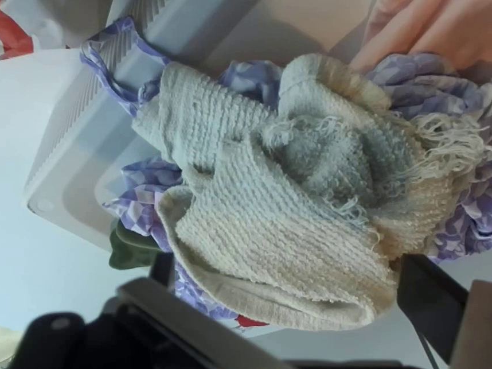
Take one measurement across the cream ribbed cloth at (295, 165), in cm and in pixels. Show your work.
Actual size ≈ 15.1 cm
Edges: (229, 307), (343, 65)
Size in pixels = √((343 - 229)² + (307 - 65)²) = 268 px
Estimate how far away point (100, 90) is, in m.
0.310
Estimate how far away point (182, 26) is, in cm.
27.6
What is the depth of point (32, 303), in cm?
73.4
